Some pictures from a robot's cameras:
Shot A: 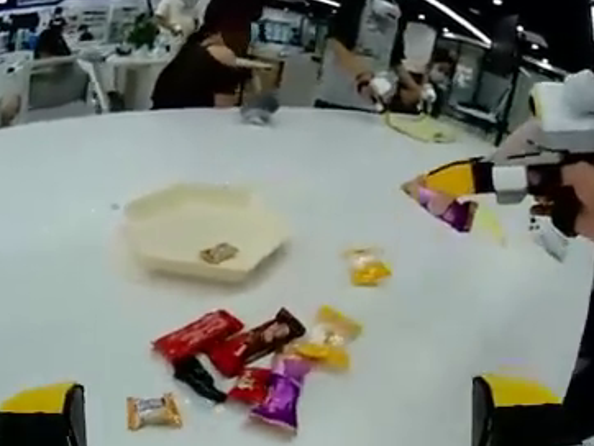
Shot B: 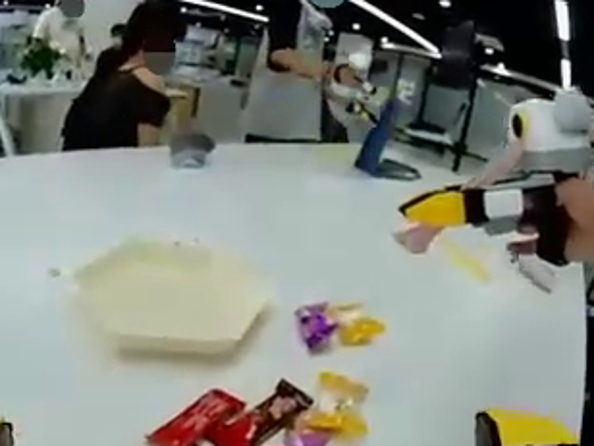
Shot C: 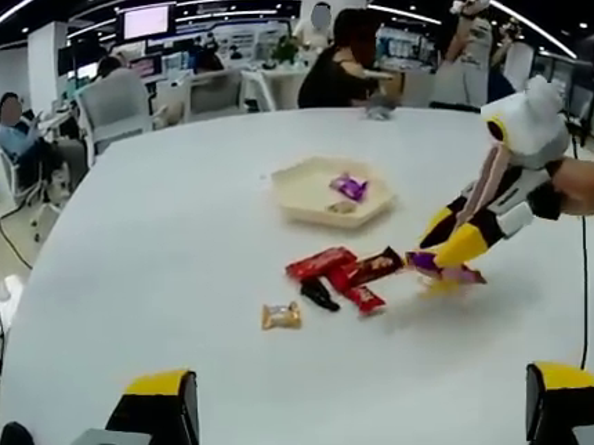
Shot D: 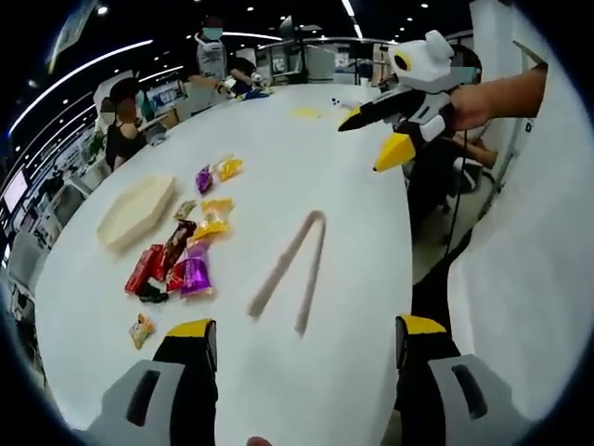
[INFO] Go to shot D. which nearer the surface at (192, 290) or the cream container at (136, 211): The surface at (192, 290).
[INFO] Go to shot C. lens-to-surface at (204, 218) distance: 46.1cm.
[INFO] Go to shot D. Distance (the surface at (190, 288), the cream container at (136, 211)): 27.7cm.
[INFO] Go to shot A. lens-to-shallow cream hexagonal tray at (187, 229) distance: 45.2cm.
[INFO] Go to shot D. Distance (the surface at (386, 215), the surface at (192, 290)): 24.7cm.
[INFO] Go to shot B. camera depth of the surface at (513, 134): 33.4cm.
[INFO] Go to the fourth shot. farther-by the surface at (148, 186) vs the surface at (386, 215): 10.7cm.
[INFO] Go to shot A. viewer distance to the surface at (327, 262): 45.6cm.
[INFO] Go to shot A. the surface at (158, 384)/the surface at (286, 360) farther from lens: The surface at (286, 360).
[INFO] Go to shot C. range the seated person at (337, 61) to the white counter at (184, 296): 112.0cm.
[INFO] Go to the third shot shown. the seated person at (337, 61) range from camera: 109.6cm.
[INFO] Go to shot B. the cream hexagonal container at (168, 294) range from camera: 45.0cm.
